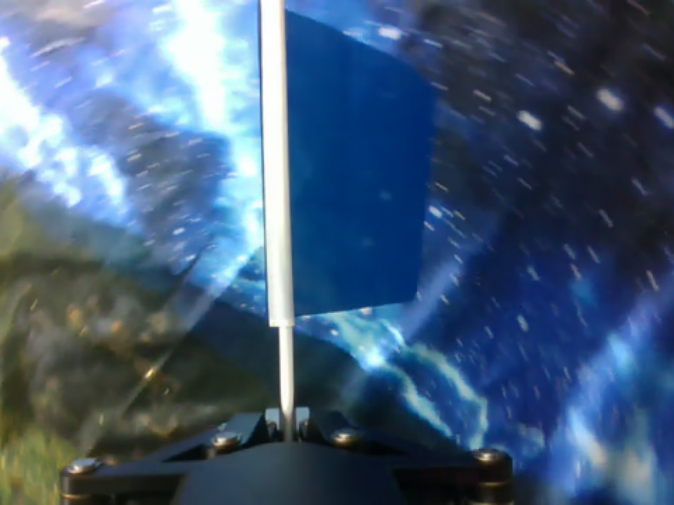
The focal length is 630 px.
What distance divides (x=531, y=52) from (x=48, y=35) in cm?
36.7

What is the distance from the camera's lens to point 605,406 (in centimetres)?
48.7

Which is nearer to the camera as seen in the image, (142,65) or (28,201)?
(142,65)

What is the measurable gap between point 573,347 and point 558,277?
54mm

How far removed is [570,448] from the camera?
49.5 cm

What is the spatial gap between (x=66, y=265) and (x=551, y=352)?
1.299 ft

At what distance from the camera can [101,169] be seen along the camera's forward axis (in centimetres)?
50.7

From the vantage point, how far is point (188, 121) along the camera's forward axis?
490 millimetres

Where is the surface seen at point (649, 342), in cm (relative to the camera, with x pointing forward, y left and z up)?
(47.5, -22.5, -6.5)

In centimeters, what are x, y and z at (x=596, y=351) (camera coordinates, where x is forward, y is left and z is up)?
(48.1, -19.0, -7.3)

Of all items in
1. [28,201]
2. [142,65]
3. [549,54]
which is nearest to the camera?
[549,54]

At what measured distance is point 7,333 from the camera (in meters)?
0.547

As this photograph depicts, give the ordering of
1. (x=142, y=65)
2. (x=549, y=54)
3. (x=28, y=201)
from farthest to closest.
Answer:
(x=28, y=201)
(x=142, y=65)
(x=549, y=54)

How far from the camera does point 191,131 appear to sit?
49.1cm

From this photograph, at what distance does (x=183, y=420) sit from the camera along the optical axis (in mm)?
537

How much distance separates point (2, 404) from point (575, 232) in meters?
0.506

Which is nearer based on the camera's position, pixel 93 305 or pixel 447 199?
pixel 447 199

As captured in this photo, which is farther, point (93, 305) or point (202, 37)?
point (93, 305)

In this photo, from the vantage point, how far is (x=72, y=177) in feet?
1.680

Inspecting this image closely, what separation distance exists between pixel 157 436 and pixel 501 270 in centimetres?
32.0

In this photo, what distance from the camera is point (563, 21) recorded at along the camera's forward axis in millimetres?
445

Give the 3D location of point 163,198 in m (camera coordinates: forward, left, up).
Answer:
(0.505, 0.140, 0.044)

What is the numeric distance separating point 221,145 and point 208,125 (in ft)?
0.059
